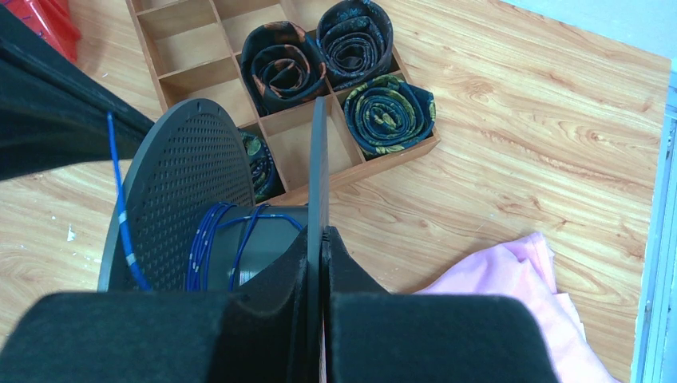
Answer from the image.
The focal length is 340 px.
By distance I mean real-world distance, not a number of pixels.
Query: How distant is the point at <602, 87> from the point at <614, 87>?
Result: 1.7 cm.
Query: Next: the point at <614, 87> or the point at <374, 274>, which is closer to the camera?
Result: The point at <374, 274>.
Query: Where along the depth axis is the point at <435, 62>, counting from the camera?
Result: 44.1 cm.
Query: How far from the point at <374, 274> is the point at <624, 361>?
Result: 28.9 cm.
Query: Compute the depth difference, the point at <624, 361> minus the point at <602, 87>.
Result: -7.5 cm.
